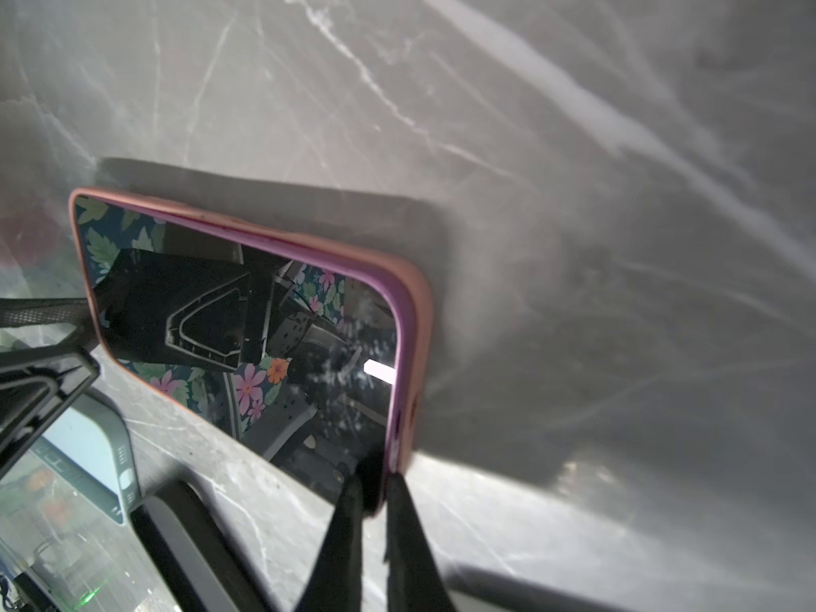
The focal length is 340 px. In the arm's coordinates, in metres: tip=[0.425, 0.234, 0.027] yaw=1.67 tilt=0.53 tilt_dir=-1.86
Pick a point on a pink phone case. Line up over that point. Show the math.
Pink phone case: at (391, 275)
Going straight down, the gripper lands at: (373, 480)
Error right in the image ≈ 0.002 m
Error up in the image ≈ 0.055 m
Image right, in the arm's axes = (cos(yaw), sin(yaw)) = (cos(1.67), sin(1.67)) = (-0.099, 0.995)
Image up, in the arm's axes = (-sin(yaw), cos(yaw)) = (-0.995, -0.099)
Move = error right * image right + error up * image up = 0.002 * (-0.099, 0.995) + 0.055 * (-0.995, -0.099) = (-0.055, -0.003) m
Goal = tip + move = (0.425, 0.234) + (-0.055, -0.003) = (0.370, 0.231) m
Distance to move = sqrt((-0.055)^2 + (-0.003)^2) = 0.055 m
Already lined up (within 0.02 m)? 0.055 >= 0.02, so no
